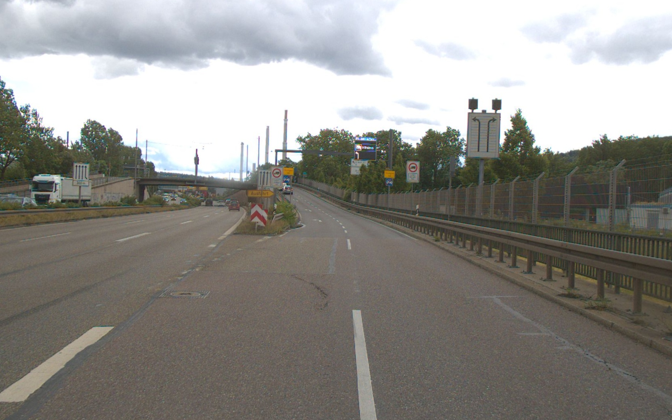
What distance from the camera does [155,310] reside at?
8921mm

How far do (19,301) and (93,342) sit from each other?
337 centimetres

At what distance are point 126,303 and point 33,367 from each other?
360 centimetres

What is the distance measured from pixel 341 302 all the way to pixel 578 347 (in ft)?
12.1

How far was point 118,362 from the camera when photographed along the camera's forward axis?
606 cm

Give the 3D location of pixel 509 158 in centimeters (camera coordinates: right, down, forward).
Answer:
(701, -199, 2646)

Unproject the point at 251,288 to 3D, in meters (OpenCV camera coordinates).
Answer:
(-1.46, 1.29, 11.26)

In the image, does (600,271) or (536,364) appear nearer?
(536,364)

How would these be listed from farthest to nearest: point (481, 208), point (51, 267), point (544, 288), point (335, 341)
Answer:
point (481, 208)
point (51, 267)
point (544, 288)
point (335, 341)

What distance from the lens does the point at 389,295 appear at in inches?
427

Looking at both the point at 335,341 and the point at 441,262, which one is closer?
the point at 335,341

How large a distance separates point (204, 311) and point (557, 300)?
5668 mm

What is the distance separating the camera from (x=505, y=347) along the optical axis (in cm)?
702

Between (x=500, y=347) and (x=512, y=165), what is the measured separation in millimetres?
20513

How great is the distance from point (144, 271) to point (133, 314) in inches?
210

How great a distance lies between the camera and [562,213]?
15.3 metres

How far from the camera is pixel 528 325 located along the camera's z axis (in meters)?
8.33

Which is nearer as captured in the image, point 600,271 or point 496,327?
point 496,327

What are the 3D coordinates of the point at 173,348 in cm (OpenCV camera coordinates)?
(-165, 134, 666)

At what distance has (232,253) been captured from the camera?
18869 mm

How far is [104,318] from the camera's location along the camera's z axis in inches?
327

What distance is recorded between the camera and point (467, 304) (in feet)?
33.0

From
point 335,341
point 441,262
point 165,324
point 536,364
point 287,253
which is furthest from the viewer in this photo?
point 287,253
